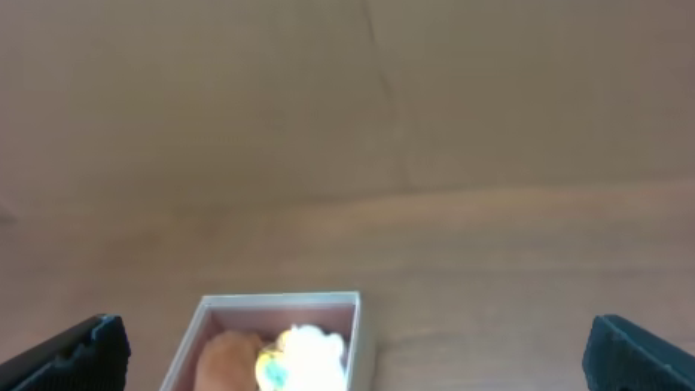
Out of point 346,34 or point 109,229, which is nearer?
point 346,34

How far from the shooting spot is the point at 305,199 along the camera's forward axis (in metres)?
0.826

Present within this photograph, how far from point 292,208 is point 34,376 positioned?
29.44 inches

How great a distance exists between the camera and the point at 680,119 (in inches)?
24.04

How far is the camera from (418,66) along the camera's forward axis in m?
0.622

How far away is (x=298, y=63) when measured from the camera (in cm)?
64.8

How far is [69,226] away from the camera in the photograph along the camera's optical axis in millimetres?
945

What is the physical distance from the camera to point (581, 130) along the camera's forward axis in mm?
648

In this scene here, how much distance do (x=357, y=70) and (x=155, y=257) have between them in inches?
18.08

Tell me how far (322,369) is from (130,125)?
51.7 cm

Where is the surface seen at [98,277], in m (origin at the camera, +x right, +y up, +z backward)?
(-0.411, -0.135, -0.806)

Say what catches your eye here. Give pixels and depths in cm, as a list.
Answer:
- box (354, 376): 47.3 cm

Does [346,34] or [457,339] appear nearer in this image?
[457,339]

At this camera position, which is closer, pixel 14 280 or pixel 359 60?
pixel 359 60

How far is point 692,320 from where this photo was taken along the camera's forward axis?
50.9 cm

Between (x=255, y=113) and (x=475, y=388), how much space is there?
0.470 m

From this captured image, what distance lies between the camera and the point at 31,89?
758mm

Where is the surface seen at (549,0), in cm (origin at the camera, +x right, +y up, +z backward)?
(23.2, 22.3, -53.6)
